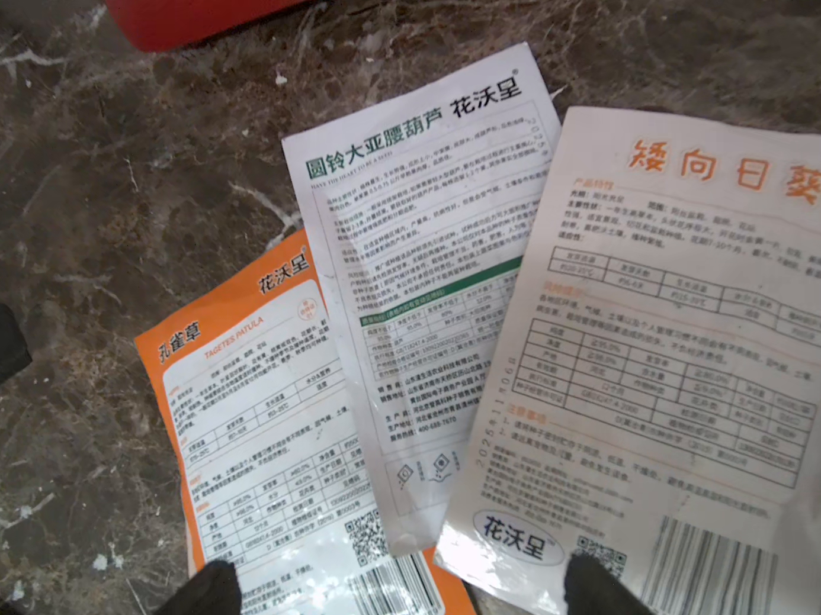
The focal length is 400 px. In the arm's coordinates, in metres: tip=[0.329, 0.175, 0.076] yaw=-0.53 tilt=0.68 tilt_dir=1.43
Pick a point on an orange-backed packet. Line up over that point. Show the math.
Orange-backed packet: at (349, 612)
Going straight down, the gripper lands at: (444, 527)
Offset right in the image ≈ -0.039 m
Offset up in the image ≈ -0.033 m
Image right, in the arm's axes = (cos(yaw), sin(yaw)) = (cos(-0.53), sin(-0.53)) = (0.863, -0.506)
Image up, in the arm's axes = (-sin(yaw), cos(yaw)) = (0.506, 0.863)
Move = offset right × image right + offset up × image up = -0.039 × (0.863, -0.506) + (-0.033) × (0.506, 0.863) = (-0.050, -0.009) m
Target = tip + move = (0.329, 0.175) + (-0.050, -0.009) = (0.279, 0.166) m
Length of the move = √((-0.050)² + (-0.009)²) = 0.051 m
Lined up before moving (within 0.02 m)? 0.051 ≥ 0.02, so no
